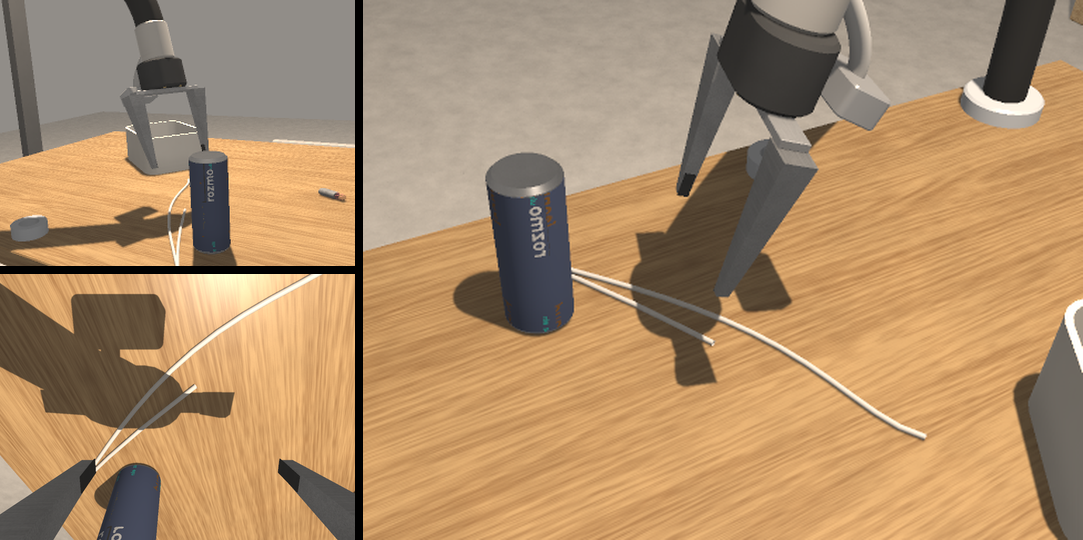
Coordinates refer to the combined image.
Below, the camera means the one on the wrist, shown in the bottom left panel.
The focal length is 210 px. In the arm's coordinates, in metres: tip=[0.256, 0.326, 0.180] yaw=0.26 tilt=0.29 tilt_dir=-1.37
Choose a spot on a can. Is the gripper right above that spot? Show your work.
Can: pixel (132, 505)
Spot straight below the gripper: (183, 398)
Offset right in the image ~ -0.046 m
Offset up in the image ~ -0.087 m
Image right, in the arm's axes = (cos(yaw), sin(yaw)) = (cos(0.26), sin(0.26)) = (0.966, 0.257)
Image up, in the arm's axes = (-sin(yaw), cos(yaw)) = (-0.257, 0.966)
Move = offset right * image right + offset up * image up = -0.046 * (0.966, 0.257) + (-0.087) * (-0.257, 0.966) = (-0.022, -0.096) m
Target = tip + move = (0.256, 0.326) + (-0.022, -0.096) = (0.234, 0.230) m
Distance to move = sqrt((-0.022)**2 + (-0.096)**2) = 0.098 m
Lined up (within 0.02 m)? 0.098 >= 0.02, so no
